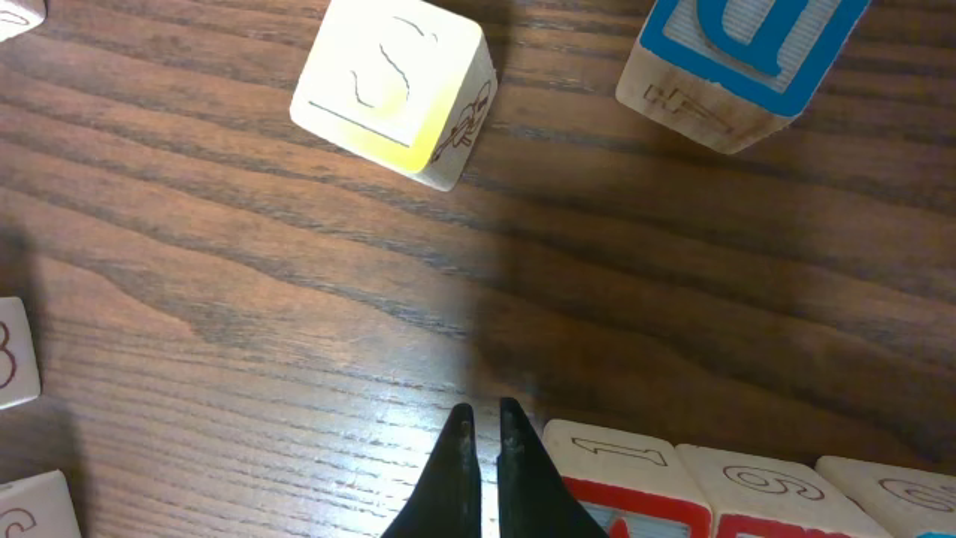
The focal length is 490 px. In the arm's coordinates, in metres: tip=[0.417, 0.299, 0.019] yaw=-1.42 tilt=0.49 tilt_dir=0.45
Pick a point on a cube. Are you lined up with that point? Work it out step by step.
Cube: at (904, 495)
Going straight down, the gripper lands at: (488, 413)
Gap right in the image ≈ 0.082 m
Gap up in the image ≈ -0.007 m
Image right, in the arm's axes = (cos(yaw), sin(yaw)) = (cos(-1.42), sin(-1.42)) = (0.150, -0.989)
Image up, in the arm's axes = (-sin(yaw), cos(yaw)) = (0.989, 0.150)
Move = gap right × image right + gap up × image up = 0.082 × (0.150, -0.989) + (-0.007) × (0.989, 0.150) = (0.005, -0.082) m
Goal = tip + move = (0.417, 0.299) + (0.005, -0.082) = (0.422, 0.217) m
Length of the move = √(0.005² + (-0.082)²) = 0.082 m
Lined up (within 0.02 m)? 0.082 ≥ 0.02, so no
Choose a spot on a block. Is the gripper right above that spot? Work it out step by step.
Block: at (732, 59)
Going straight down, the gripper lands at: (488, 413)
Gap right in the image ≈ 0.045 m
Gap up in the image ≈ 0.070 m
Image right, in the arm's axes = (cos(yaw), sin(yaw)) = (cos(-1.42), sin(-1.42)) = (0.150, -0.989)
Image up, in the arm's axes = (-sin(yaw), cos(yaw)) = (0.989, 0.150)
Move = gap right × image right + gap up × image up = 0.045 × (0.150, -0.989) + 0.070 × (0.989, 0.150) = (0.076, -0.034) m
Goal = tip + move = (0.417, 0.299) + (0.076, -0.034) = (0.493, 0.265) m
Length of the move = √(0.076² + (-0.034)²) = 0.083 m
Lined up (within 0.02 m)? 0.083 ≥ 0.02, so no
